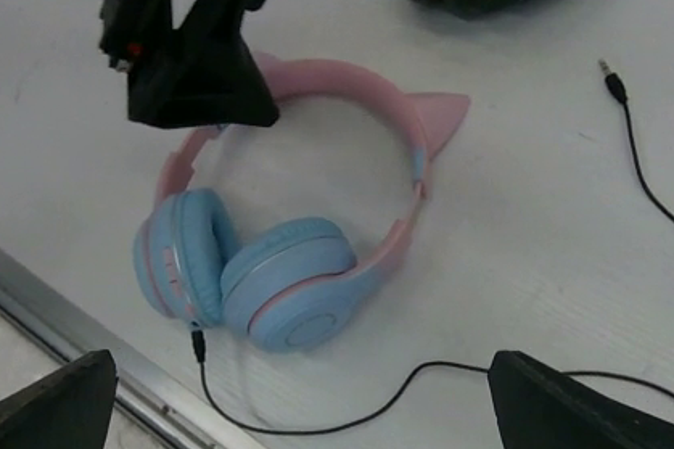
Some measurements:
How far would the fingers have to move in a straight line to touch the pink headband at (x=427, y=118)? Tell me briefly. From the fingertips, the distance to the pink headband at (x=427, y=118) comes to 12.4 in.
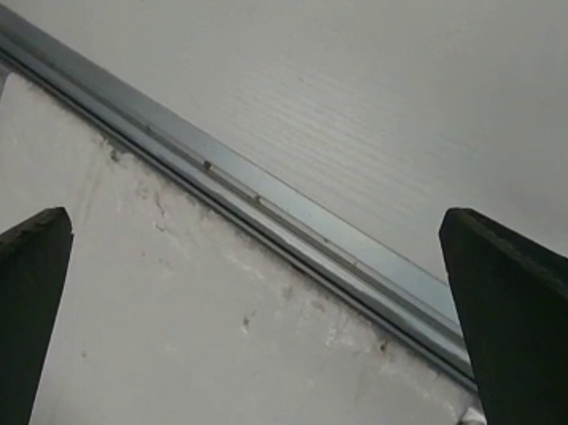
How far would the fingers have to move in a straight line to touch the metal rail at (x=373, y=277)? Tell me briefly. From the fingertips, the distance to the metal rail at (x=373, y=277) comes to 7.6 in.
